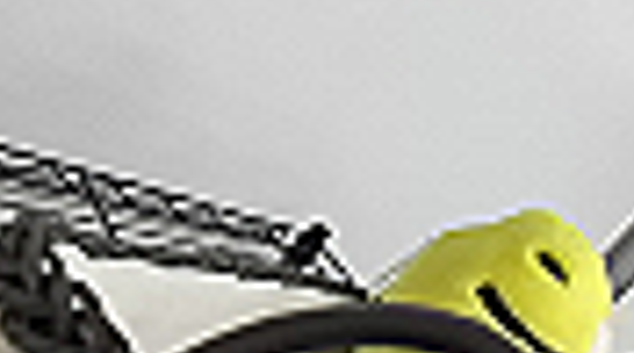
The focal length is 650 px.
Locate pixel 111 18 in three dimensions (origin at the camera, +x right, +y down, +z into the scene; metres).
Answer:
(-0.170, -0.134, 0.577)

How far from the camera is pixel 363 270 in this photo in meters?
1.066

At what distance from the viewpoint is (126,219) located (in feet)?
2.341

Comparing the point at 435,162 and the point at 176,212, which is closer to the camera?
the point at 176,212

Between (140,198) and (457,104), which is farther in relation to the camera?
(457,104)

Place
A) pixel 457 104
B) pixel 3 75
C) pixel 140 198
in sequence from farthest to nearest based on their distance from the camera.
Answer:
pixel 457 104 > pixel 140 198 > pixel 3 75

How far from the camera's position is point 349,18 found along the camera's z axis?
2.292 ft

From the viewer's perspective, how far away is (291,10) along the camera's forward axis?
657 mm

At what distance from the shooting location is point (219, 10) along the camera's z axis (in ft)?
2.033

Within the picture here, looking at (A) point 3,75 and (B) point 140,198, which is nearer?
(A) point 3,75

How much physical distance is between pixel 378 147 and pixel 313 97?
15.6cm

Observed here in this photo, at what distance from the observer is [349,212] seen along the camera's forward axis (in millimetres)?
931

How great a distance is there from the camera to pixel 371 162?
2.877 ft

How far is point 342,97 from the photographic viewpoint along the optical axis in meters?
0.770

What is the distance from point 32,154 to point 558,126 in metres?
0.818

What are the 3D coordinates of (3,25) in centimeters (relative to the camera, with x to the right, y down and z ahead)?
(-23.8, -11.7, 54.1)

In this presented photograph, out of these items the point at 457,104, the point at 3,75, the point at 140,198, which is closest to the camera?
the point at 3,75

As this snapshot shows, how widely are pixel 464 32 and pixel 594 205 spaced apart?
2.580 feet

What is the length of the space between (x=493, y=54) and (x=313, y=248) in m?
0.357

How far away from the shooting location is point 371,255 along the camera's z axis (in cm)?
103.8

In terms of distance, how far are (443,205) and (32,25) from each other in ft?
2.227

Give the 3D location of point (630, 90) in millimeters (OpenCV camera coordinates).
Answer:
(585, -162, 1134)

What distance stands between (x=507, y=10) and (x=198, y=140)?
1.401 ft
